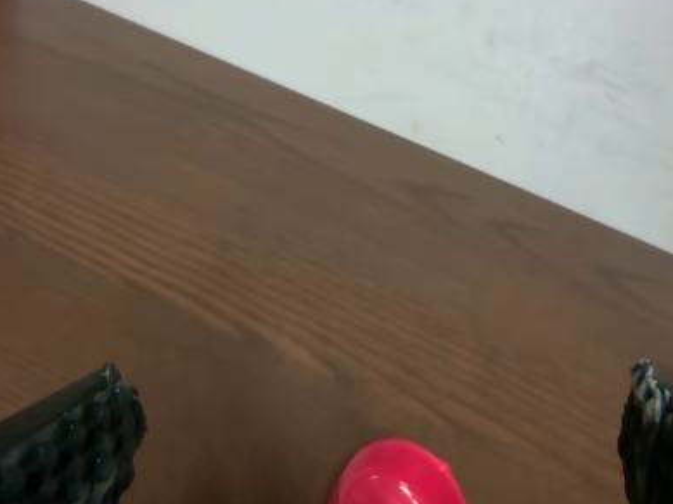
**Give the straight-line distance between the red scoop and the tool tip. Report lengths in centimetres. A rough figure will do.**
~21 centimetres

